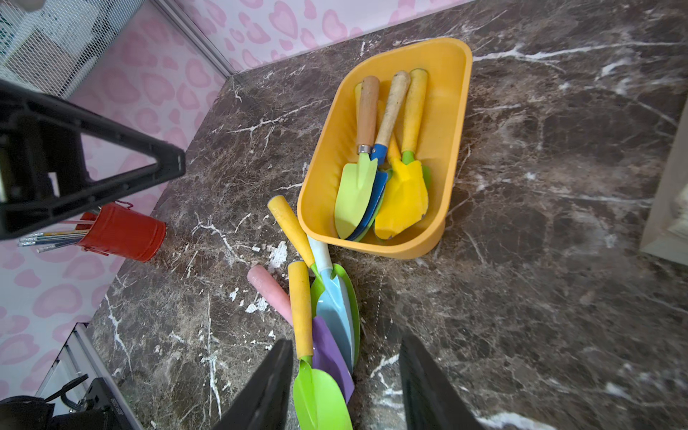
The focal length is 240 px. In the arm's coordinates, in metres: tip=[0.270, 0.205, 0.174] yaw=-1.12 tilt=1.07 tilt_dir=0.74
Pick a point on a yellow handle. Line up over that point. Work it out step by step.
Yellow handle: pixel (301, 309)
Spot straight below the gripper: (424, 362)
Gap right in the image ≈ -0.118 m
Gap up in the image ≈ 0.047 m
Image right, in the arm's axes = (cos(yaw), sin(yaw)) = (cos(-1.12), sin(-1.12)) = (0.436, -0.900)
Image up, in the arm's axes = (-sin(yaw), cos(yaw)) = (0.900, 0.436)
Move = gap right × image right + gap up × image up = -0.118 × (0.436, -0.900) + 0.047 × (0.900, 0.436) = (-0.009, 0.127) m
Target = tip + move = (0.270, 0.205) + (-0.009, 0.127) = (0.261, 0.332) m
Length of the move = √((-0.009)² + 0.127²) = 0.127 m
Already lined up (within 0.02 m)? 0.127 ≥ 0.02, so no
